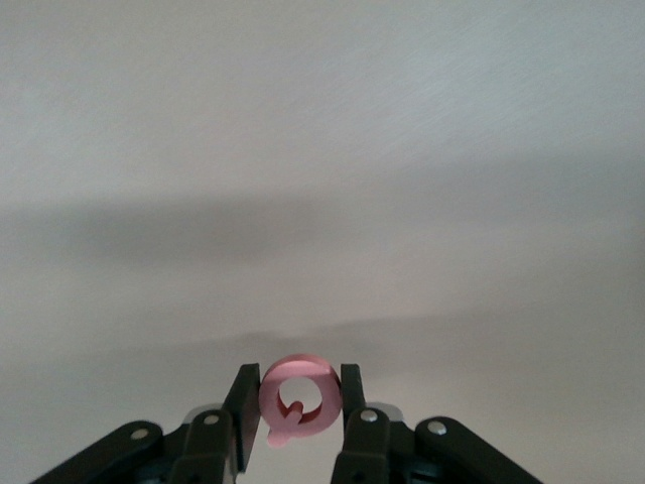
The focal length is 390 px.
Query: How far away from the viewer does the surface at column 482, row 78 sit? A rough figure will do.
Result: roughly 18cm
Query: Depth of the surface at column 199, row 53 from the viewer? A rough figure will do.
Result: roughly 17cm
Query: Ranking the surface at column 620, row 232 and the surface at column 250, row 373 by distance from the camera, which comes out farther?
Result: the surface at column 620, row 232
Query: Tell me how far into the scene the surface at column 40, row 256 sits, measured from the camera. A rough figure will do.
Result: roughly 18cm
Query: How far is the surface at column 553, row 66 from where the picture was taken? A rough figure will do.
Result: roughly 18cm
